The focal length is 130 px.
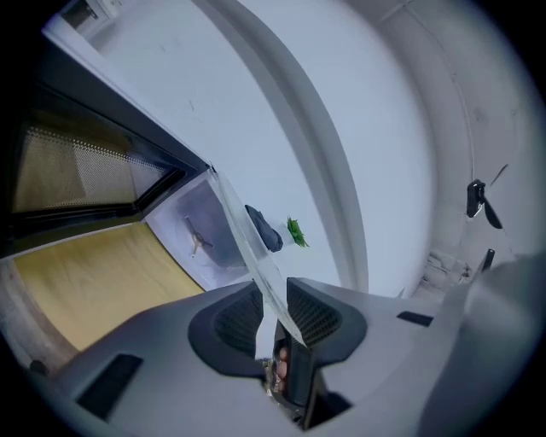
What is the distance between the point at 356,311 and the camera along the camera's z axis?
0.053m
